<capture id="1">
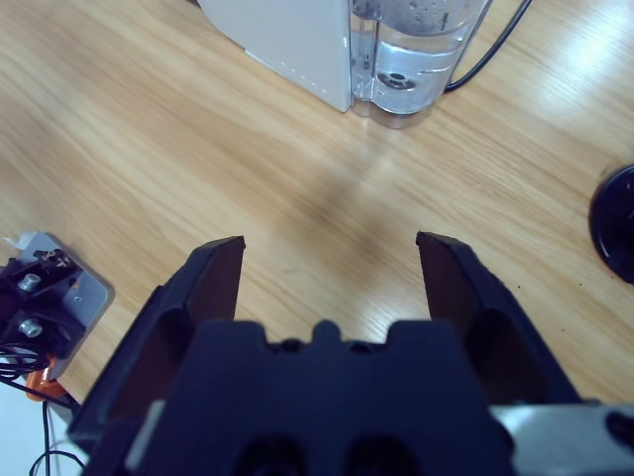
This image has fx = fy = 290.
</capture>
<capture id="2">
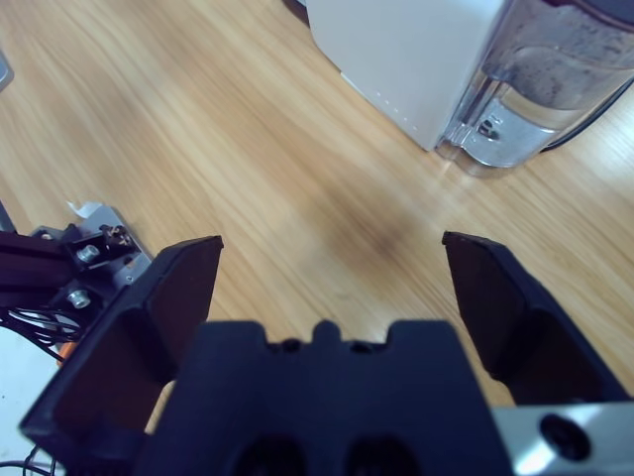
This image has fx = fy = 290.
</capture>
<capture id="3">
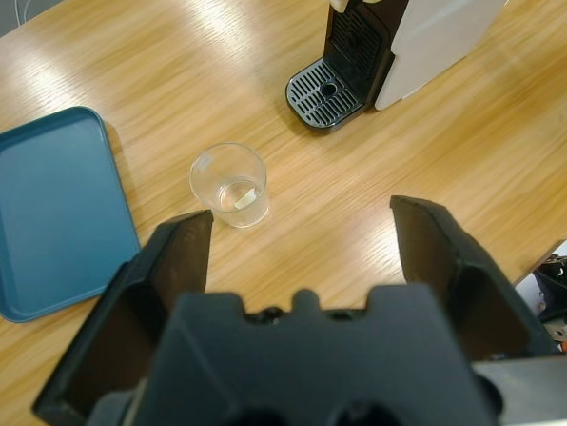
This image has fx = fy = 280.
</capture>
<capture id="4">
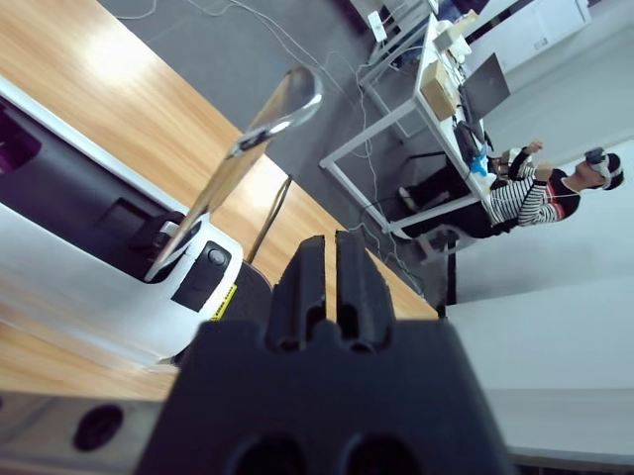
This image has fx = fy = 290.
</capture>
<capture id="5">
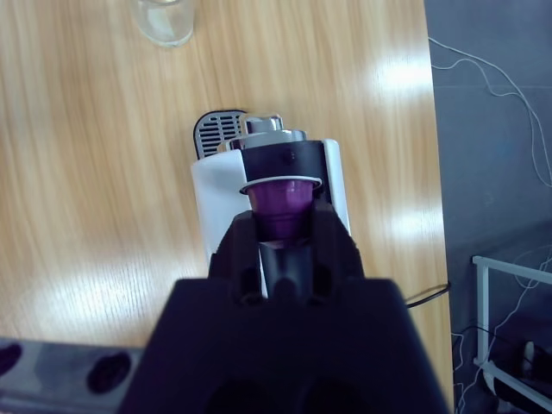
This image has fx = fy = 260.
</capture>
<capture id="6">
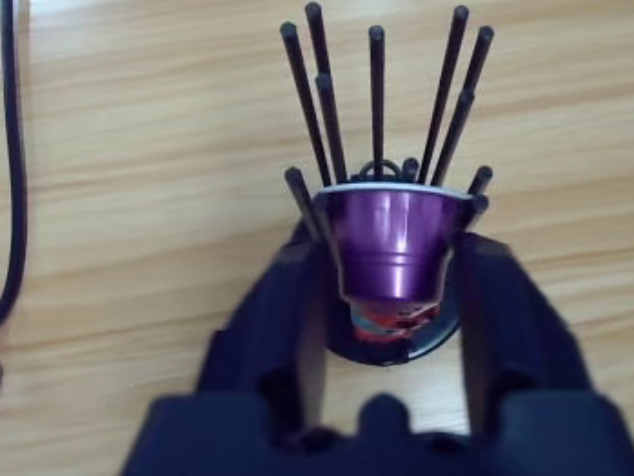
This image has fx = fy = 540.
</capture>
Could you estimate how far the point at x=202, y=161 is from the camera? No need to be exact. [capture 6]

34 centimeters

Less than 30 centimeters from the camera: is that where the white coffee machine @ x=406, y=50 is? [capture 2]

Yes

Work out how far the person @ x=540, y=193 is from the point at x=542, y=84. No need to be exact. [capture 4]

287 centimeters

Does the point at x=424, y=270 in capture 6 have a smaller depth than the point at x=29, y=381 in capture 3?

Yes

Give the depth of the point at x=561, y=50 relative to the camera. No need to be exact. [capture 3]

40 centimeters

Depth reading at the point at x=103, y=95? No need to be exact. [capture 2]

33 centimeters

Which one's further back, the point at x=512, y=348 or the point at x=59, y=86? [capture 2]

The point at x=59, y=86

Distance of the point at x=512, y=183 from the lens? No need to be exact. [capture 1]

26 centimeters

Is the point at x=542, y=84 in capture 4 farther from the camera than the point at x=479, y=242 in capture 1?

Yes

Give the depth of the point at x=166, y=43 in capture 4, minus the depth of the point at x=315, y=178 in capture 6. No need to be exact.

104 centimeters

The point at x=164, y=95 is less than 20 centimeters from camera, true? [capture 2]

No

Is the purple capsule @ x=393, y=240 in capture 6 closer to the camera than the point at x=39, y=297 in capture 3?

Yes

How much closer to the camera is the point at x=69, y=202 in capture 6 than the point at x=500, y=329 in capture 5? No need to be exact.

143 centimeters

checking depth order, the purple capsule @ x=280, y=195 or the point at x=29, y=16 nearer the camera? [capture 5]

The purple capsule @ x=280, y=195

